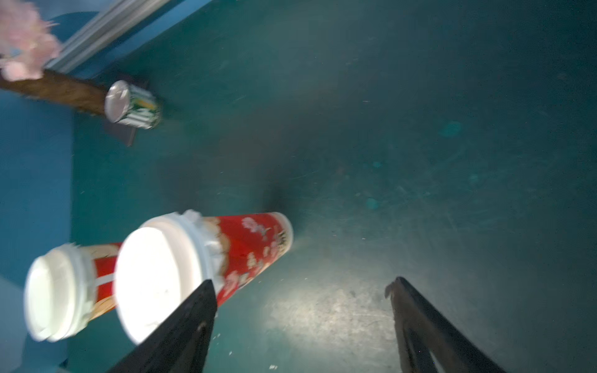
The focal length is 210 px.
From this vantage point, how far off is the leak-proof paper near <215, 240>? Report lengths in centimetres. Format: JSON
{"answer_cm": 16.9}
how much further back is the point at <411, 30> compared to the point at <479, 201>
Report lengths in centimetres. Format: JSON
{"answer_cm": 3.7}
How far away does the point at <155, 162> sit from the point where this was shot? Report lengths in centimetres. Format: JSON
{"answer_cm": 44.7}
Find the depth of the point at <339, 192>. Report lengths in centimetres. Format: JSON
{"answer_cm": 28.1}
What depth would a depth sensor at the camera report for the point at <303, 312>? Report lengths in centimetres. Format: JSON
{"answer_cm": 29.1}
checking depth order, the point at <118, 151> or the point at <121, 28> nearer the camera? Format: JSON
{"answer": "point at <121, 28>"}
